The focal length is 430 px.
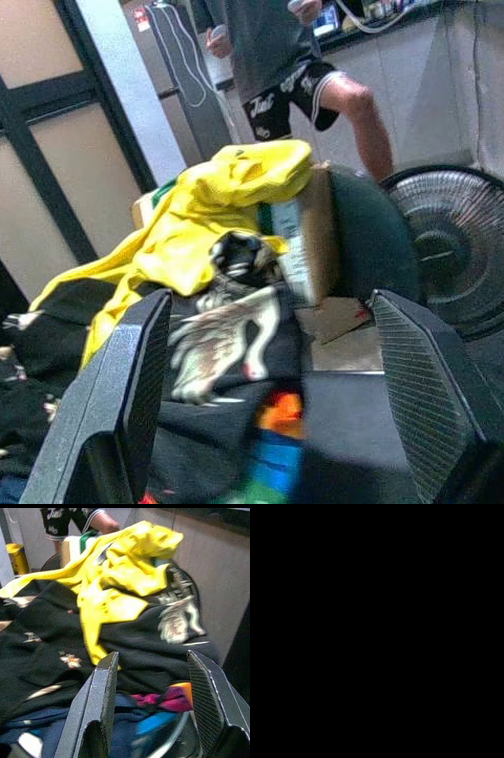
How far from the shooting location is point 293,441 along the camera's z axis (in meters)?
0.296

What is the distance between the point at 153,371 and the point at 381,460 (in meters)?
0.563

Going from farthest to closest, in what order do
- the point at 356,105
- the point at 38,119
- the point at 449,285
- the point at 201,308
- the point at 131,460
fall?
the point at 356,105
the point at 38,119
the point at 449,285
the point at 201,308
the point at 131,460

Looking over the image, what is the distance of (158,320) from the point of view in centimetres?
9.5

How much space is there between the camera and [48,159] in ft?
3.363

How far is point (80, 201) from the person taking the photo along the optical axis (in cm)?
109.2

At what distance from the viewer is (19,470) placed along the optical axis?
1.006 feet

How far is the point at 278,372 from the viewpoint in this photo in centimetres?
31.3

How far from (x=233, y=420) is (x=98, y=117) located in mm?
1099

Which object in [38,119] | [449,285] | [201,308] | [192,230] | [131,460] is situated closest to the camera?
[131,460]

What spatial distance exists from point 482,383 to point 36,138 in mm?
1126

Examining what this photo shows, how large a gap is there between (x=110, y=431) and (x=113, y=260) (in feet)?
1.491

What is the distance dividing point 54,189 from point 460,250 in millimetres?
908

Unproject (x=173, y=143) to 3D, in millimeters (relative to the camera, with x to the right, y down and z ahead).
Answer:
(-266, -364, 1415)

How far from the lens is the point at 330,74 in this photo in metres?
1.300

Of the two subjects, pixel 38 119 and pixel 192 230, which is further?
pixel 38 119

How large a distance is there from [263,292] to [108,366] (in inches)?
10.69

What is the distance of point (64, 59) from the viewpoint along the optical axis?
1098mm

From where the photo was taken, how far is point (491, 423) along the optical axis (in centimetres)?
6.9

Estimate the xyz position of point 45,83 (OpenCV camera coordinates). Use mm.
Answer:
(-523, -427, 1044)

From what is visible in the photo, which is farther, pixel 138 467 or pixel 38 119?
pixel 38 119

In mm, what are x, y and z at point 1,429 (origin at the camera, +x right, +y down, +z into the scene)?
(-214, 152, 353)
